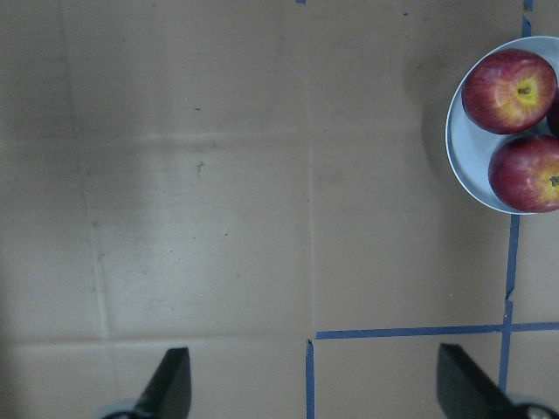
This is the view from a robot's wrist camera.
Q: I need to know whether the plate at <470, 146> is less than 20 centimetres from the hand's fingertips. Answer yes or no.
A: No
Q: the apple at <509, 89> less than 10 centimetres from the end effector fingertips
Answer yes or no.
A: No
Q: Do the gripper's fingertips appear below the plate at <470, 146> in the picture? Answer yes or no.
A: Yes
